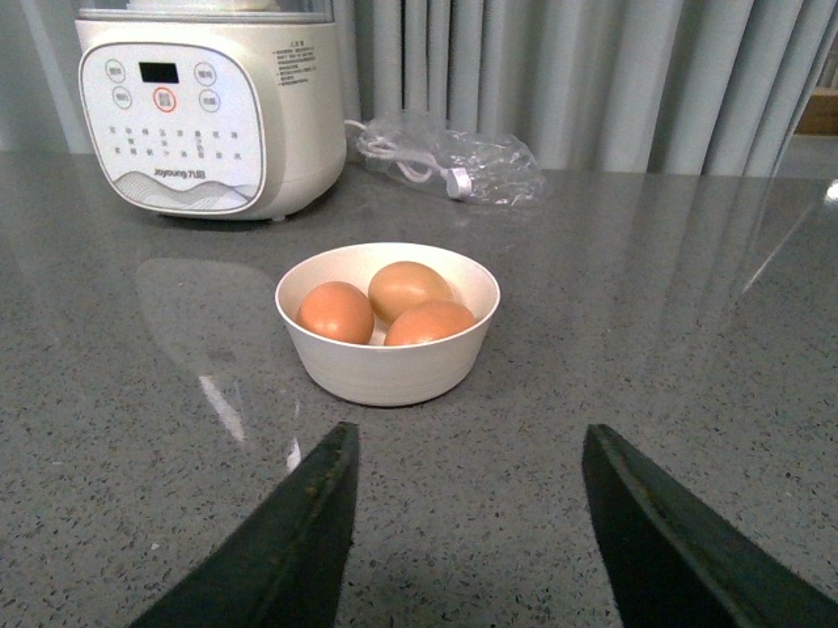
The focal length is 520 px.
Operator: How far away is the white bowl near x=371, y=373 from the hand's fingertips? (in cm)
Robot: approx 14.5 cm
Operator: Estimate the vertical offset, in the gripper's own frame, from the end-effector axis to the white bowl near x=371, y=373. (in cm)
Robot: The gripper should go 7.3 cm down.
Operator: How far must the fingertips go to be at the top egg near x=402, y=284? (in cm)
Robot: About 20.0 cm straight-line.
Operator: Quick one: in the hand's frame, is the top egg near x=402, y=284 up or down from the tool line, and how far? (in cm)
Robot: Move the gripper 6.0 cm down.
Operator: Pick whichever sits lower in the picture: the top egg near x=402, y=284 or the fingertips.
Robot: In the picture, the fingertips appear lower than the top egg near x=402, y=284.
